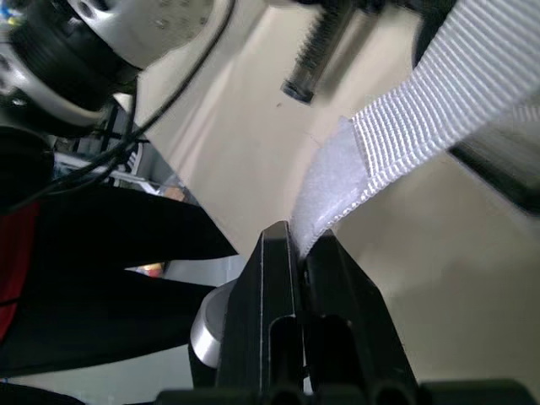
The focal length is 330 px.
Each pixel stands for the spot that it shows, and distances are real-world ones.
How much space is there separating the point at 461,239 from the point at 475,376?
0.153 feet

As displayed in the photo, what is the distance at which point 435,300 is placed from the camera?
12.4cm

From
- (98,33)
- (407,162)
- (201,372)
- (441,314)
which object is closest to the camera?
(407,162)

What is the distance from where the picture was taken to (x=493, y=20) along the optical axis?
71 mm

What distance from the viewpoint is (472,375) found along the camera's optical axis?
0.11 m

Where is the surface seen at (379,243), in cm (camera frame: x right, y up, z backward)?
(4.7, -1.7, -14.5)

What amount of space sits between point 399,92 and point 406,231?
80 millimetres

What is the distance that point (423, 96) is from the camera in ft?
0.23

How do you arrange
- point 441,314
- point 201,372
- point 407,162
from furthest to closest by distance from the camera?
1. point 201,372
2. point 441,314
3. point 407,162

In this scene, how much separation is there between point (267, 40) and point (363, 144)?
0.19 m

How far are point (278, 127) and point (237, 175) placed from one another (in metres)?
0.04

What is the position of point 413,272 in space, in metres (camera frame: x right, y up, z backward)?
(0.056, -0.027, -0.132)

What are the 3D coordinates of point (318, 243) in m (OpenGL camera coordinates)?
(0.011, -0.009, -0.076)

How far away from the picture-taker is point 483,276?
0.379 ft

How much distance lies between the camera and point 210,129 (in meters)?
0.26

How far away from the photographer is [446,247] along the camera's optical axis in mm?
126

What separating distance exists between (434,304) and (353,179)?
8.2 centimetres

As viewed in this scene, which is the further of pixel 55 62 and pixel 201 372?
pixel 201 372

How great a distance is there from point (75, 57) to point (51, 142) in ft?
0.18

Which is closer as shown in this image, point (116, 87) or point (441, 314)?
point (441, 314)

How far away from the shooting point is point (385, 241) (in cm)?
14.3

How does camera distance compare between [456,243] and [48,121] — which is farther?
[48,121]

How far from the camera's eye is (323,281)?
6.8 centimetres
